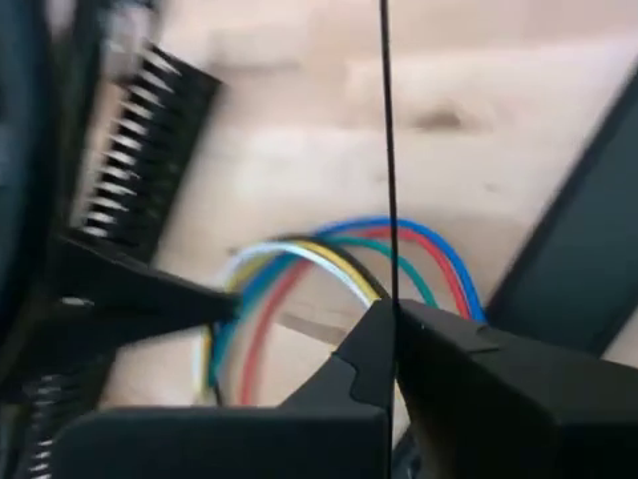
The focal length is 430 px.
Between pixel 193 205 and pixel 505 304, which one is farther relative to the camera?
pixel 193 205

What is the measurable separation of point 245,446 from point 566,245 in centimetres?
18.9

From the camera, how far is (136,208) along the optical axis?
1.207ft

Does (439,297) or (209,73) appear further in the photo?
(209,73)

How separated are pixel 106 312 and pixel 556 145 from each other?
19.8cm

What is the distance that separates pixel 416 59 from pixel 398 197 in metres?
0.081

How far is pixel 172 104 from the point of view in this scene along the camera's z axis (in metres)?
0.345

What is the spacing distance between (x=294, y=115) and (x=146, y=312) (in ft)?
0.619

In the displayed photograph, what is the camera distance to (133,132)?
0.368 metres

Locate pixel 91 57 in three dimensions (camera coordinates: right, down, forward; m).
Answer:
(-0.244, -0.195, 0.480)

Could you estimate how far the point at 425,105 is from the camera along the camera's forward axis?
23.8 centimetres

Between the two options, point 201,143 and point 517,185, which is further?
point 201,143

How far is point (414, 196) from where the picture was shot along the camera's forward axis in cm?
23.5

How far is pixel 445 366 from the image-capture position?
0.220 ft

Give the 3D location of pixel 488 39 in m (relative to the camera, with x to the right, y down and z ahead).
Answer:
(0.089, -0.105, 0.219)

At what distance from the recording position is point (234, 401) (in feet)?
0.999

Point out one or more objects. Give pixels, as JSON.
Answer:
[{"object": "thin black zip tie", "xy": [391, 156]}]

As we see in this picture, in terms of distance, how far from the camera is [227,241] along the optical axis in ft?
1.078
